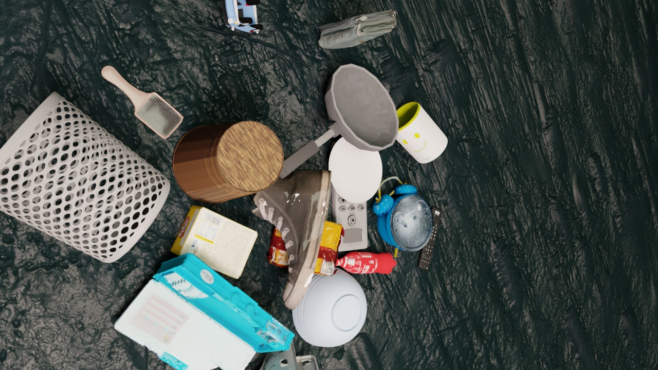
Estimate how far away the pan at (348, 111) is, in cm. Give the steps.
Endpoints: (348, 64), (284, 178)
Physical size ≈ 23.3 cm
Size in the image = √((348 − 284)² + (178 − 64)²) = 131 px
Focal length ≈ 470 px
Depth = focal length × physical size ÷ size in the image = 470 × 23.3 ÷ 131 = 83.6 cm
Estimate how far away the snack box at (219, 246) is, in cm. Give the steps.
Endpoints: (181, 226), (249, 256)
Physical size ≈ 12.0 cm
Size in the image = √((249 − 181)² + (256 − 226)²) = 74 px
Depth = focal length × physical size ÷ size in the image = 470 × 12.0 ÷ 74 = 76.2 cm
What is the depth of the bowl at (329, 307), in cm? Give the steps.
Endpoints: (337, 269), (336, 346)
Physical size ≈ 14.4 cm
Size in the image = √((337 − 336)² + (346 − 269)²) = 77 px
Depth = focal length × physical size ÷ size in the image = 470 × 14.4 ÷ 77 = 87.9 cm
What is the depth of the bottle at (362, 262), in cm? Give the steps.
Endpoints: (336, 262), (396, 263)
Physical size ≈ 11.8 cm
Size in the image = √((396 − 336)² + (263 − 262)²) = 60 px
Depth = focal length × physical size ÷ size in the image = 470 × 11.8 ÷ 60 = 92.4 cm
